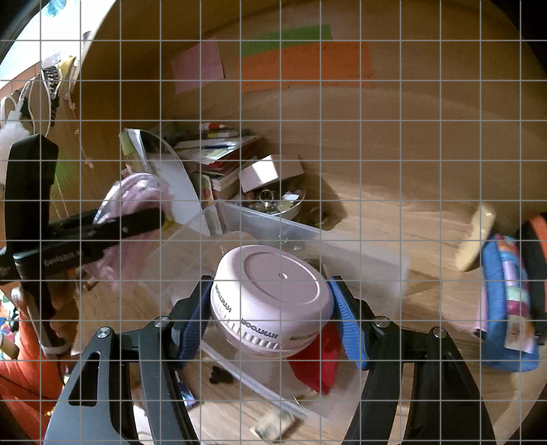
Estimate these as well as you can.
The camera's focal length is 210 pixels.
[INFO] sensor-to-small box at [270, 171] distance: 27.9 centimeters
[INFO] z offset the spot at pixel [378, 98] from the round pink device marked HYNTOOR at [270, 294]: 11.3 centimeters
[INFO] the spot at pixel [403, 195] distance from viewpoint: 25.8 centimeters
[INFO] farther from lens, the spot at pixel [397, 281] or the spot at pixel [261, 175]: The spot at pixel [261, 175]
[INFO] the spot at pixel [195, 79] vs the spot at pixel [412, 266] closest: The spot at pixel [412, 266]
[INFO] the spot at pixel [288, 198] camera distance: 30.4 centimeters
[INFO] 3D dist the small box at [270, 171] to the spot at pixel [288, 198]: 4.9 centimeters
